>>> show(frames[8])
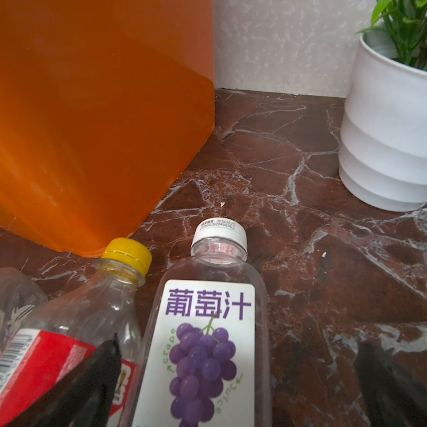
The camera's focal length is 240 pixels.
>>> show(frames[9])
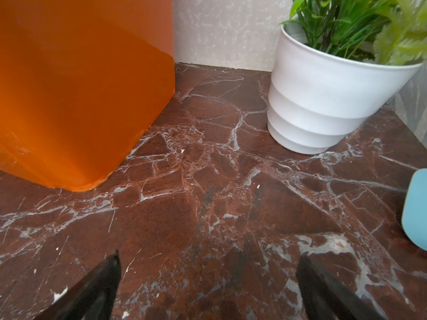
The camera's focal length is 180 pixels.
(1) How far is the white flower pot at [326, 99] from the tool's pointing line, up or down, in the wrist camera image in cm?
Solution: up: 6.0
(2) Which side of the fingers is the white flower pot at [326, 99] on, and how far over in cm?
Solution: right: 11.4
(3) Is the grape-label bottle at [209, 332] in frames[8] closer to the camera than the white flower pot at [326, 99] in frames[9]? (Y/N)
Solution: Y.
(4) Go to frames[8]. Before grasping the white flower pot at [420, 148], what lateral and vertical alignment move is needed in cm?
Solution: right: 13.0 / up: 5.2
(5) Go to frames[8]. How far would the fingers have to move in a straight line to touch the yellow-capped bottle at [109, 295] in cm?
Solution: 7.7
